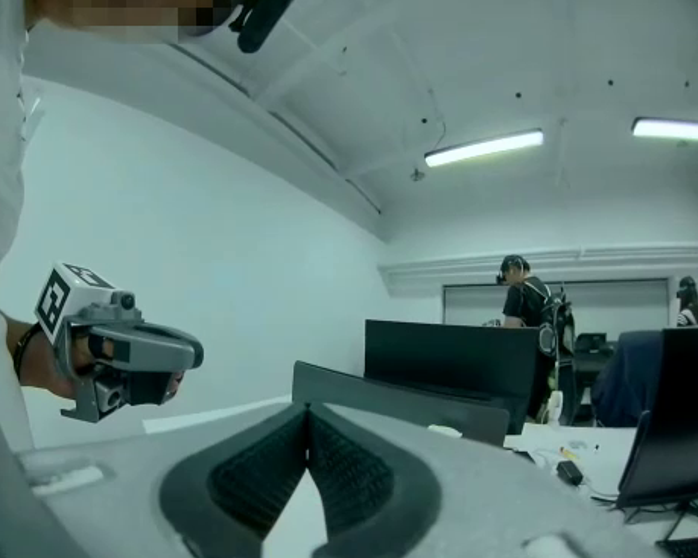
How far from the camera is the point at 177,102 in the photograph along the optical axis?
1274 millimetres

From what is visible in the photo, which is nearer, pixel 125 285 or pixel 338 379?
pixel 338 379

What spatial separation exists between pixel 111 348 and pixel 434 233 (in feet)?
12.677

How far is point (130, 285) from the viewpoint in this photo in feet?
3.249

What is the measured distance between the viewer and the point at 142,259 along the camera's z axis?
106.4 centimetres

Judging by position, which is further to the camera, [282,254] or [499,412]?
[282,254]

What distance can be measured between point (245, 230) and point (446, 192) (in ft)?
10.530

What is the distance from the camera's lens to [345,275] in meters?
2.893

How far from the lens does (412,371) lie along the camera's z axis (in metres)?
0.835

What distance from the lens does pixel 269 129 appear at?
2.102 meters

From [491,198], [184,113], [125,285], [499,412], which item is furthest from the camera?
[491,198]

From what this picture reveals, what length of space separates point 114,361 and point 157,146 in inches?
72.51

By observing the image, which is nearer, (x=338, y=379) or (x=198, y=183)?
(x=338, y=379)

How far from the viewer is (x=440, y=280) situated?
354.9 cm

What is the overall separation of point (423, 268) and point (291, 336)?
2.251 metres

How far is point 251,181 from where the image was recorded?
1.851 metres

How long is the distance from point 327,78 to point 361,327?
2937 millimetres

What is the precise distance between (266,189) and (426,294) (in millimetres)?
2824

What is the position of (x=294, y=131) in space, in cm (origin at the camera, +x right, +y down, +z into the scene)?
(-59.4, -176.1, 240.6)

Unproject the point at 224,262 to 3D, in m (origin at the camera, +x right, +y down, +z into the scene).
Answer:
(-0.932, -0.134, 1.556)

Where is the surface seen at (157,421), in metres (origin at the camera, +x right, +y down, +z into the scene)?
(-0.699, 0.543, 0.583)

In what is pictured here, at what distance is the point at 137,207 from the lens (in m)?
1.051

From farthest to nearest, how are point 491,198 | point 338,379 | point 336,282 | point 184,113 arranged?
point 491,198
point 336,282
point 184,113
point 338,379
